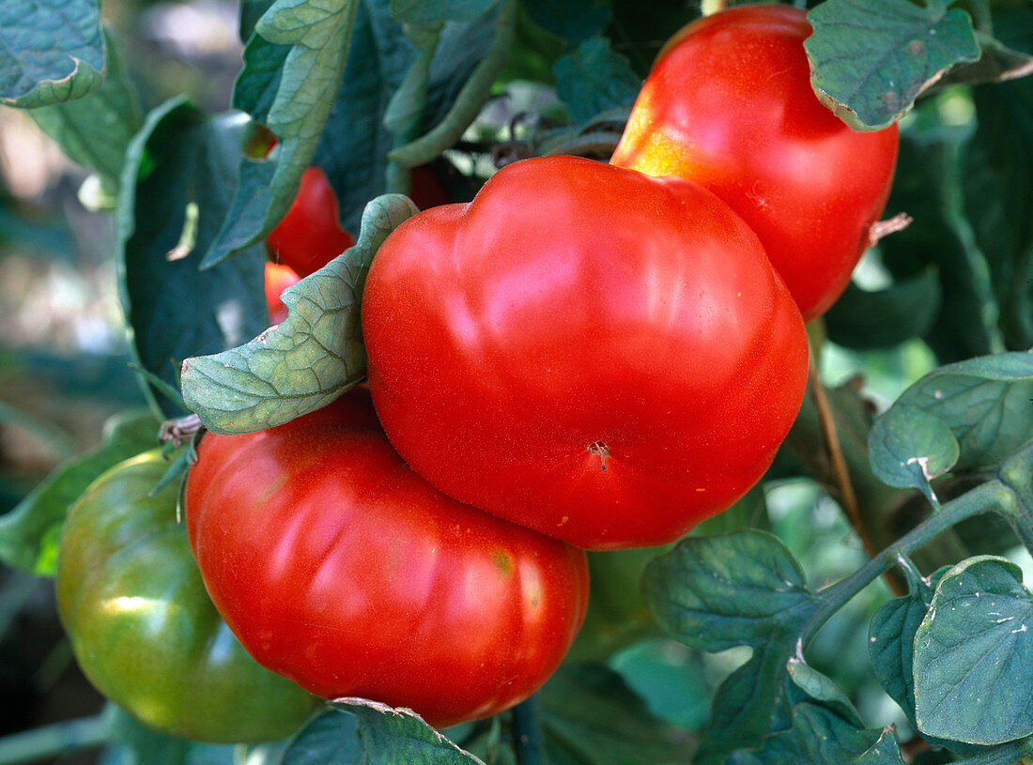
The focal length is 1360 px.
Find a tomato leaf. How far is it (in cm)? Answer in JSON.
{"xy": [177, 241], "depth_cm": 36.4}
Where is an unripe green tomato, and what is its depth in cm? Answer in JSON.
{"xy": [161, 619], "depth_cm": 32.6}
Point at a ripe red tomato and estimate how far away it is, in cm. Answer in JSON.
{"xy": [585, 352], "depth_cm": 23.8}
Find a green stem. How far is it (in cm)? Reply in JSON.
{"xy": [912, 543], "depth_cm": 26.9}
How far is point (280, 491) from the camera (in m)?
0.270
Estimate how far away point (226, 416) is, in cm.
24.9
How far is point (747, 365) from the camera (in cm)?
24.7
